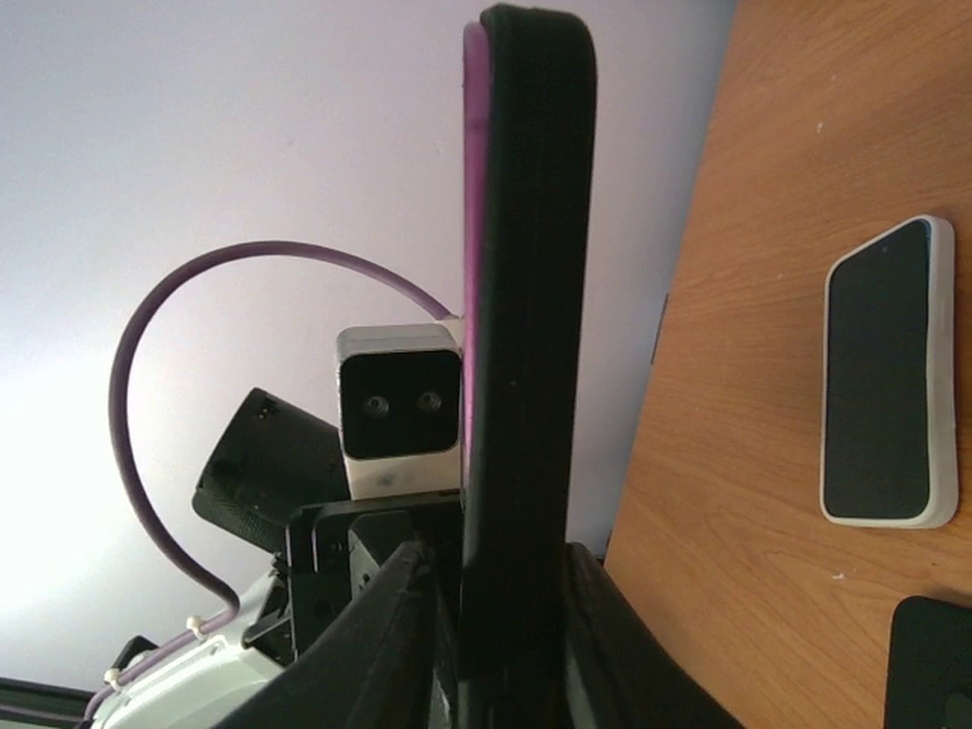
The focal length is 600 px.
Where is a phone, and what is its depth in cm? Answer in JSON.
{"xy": [889, 459], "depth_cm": 27.3}
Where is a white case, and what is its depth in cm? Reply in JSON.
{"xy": [939, 371], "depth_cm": 25.9}
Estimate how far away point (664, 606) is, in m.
0.489
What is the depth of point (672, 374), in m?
0.583
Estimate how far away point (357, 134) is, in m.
0.683
